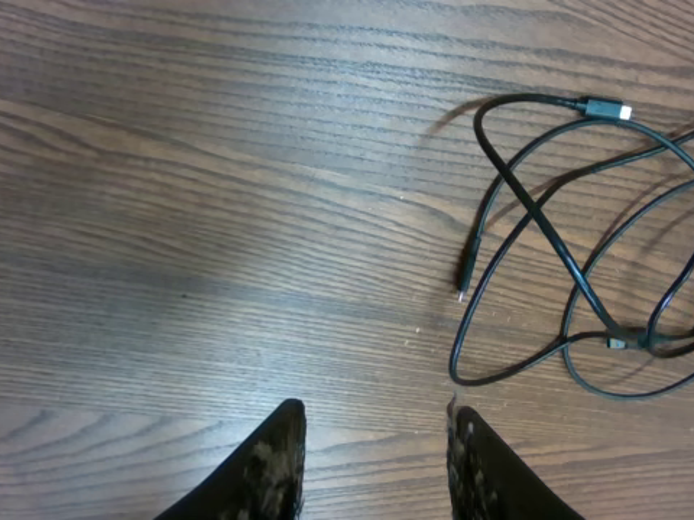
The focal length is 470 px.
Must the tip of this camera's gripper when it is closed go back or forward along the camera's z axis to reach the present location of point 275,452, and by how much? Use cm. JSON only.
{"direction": "back", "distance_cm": 2.4}

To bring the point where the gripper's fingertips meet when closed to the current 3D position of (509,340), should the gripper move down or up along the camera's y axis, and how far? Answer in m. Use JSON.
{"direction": "down", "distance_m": 0.022}

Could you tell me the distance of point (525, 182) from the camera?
28.3 centimetres

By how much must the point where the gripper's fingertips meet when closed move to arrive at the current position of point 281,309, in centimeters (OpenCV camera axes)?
(-4.5, -0.4, 18.6)

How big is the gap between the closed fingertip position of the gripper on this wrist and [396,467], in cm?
26.7

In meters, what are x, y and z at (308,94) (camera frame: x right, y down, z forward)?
(-0.019, -0.086, 0.246)

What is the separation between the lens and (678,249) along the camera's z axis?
321mm

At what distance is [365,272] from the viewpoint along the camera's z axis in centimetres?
28.3

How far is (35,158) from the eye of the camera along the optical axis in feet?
0.77

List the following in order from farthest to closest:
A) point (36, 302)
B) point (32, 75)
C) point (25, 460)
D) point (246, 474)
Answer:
point (25, 460) > point (36, 302) > point (32, 75) > point (246, 474)

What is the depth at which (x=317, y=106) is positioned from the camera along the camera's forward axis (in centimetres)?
24.8

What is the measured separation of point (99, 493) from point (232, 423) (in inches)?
3.51

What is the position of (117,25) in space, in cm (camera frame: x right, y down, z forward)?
(-10.5, -10.8, 22.3)

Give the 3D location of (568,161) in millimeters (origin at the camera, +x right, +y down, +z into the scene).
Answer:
(139, -62, 284)

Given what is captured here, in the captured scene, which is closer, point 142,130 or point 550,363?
point 142,130

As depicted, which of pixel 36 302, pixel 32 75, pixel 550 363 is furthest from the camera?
pixel 550 363

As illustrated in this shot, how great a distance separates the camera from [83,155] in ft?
0.78

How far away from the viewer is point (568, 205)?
0.29m

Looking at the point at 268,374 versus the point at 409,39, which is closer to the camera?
the point at 409,39

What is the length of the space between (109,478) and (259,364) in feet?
0.38

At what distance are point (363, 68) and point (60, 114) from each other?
5.82 inches

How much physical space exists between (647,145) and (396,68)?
176mm

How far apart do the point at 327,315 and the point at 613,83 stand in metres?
0.23

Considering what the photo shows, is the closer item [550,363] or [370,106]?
[370,106]

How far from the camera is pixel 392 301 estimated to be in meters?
0.29

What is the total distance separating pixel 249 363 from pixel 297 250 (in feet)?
0.25

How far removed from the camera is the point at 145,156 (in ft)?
0.79
